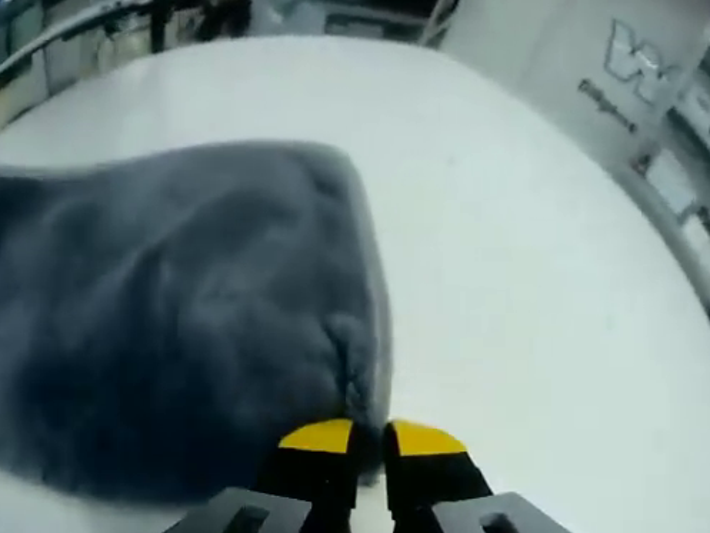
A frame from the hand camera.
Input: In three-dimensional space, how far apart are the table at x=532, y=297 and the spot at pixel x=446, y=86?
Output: roughly 45.2 centimeters
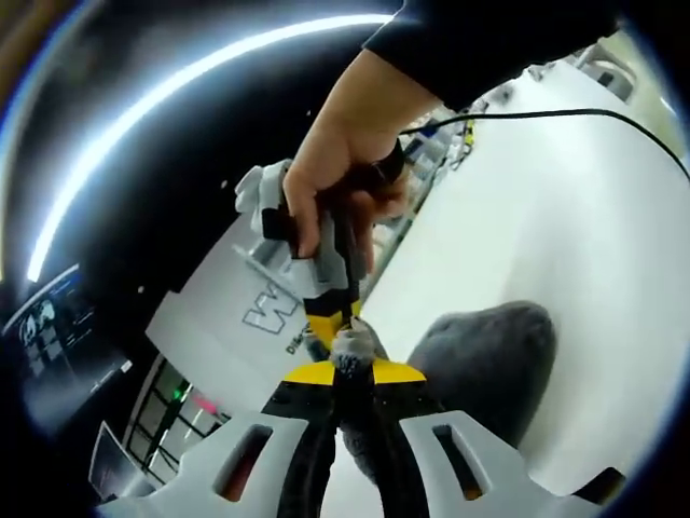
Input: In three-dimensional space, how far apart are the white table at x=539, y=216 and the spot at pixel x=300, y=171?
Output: roughly 29.4 centimeters
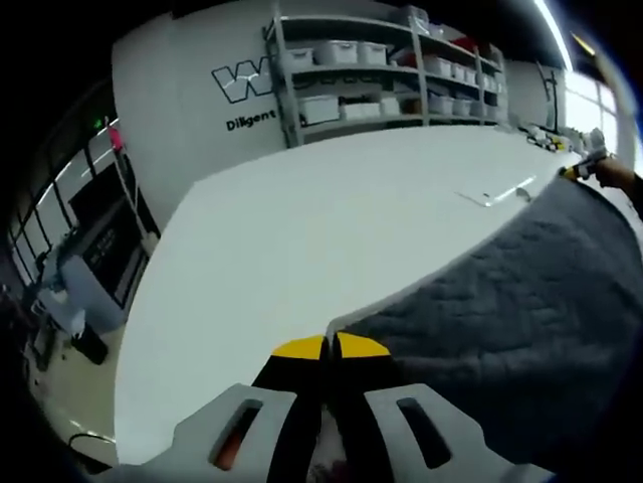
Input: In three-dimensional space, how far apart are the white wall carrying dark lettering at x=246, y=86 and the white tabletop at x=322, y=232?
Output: roughly 233.0 centimeters
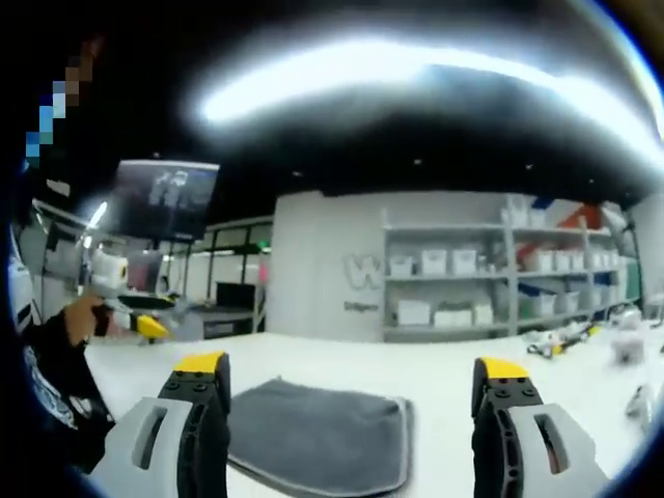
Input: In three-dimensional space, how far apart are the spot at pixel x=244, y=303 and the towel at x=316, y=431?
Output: roughly 372.3 centimeters
